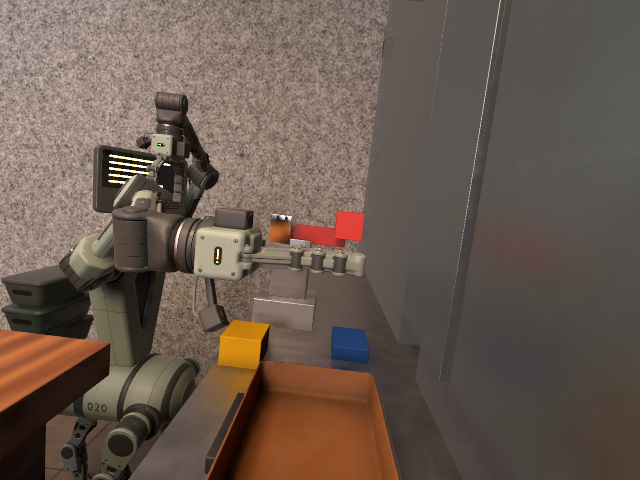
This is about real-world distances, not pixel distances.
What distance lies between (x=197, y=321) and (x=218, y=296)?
21.9 centimetres

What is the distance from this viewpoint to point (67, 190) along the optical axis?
6.854ft

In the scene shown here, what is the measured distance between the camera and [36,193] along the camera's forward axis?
2.098 metres

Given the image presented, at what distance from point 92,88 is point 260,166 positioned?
1114mm

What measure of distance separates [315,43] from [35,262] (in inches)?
87.58

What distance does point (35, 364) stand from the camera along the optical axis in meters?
0.406

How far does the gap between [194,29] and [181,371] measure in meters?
1.893

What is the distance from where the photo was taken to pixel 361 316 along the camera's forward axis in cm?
102.8

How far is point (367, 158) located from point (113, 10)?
172.7 cm

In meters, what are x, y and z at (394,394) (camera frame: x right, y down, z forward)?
(0.137, 0.284, 0.613)

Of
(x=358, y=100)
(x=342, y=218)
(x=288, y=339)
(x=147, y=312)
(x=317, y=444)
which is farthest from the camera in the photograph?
(x=358, y=100)

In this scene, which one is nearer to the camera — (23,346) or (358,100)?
(23,346)

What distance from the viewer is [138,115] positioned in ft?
6.637

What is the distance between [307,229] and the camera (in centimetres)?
89.3

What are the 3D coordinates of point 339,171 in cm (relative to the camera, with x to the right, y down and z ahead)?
(11.8, -41.3, 201.6)

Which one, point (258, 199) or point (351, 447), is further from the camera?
point (258, 199)

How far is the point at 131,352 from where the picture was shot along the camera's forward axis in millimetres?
1052

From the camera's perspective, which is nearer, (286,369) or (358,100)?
(286,369)

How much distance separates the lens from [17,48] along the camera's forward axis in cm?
200.6

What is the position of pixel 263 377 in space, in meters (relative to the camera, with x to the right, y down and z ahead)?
(-0.089, 0.218, 0.529)

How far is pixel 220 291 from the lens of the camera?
83.64 inches

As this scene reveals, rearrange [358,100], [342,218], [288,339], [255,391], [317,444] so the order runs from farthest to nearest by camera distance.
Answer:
[358,100] > [342,218] > [288,339] > [255,391] > [317,444]

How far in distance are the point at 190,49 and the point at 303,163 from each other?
3.079 feet
